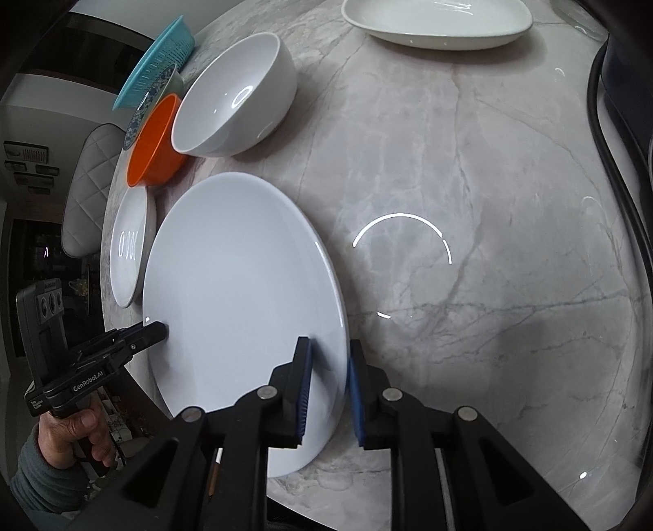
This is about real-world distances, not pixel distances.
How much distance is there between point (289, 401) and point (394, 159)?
0.413 ft

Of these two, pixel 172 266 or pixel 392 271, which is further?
pixel 172 266

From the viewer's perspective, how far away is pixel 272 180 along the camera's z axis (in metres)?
0.158

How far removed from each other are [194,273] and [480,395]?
0.216 meters

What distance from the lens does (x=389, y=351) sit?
0.122 meters

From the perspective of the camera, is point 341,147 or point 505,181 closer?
point 505,181

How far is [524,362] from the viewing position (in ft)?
0.292

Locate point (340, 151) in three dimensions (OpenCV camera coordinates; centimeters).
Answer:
(0.8, -7.9, 13.5)

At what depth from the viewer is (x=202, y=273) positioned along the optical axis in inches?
7.08

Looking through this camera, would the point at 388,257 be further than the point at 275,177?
No

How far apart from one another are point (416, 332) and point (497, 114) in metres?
0.132

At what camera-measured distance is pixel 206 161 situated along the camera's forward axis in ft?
0.652

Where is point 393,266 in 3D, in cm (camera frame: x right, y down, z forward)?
(3.3, -0.8, 12.2)

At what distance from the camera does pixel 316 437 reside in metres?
0.116

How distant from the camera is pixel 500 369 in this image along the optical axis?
95mm

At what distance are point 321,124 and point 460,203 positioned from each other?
10.3 centimetres

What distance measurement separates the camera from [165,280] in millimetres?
197
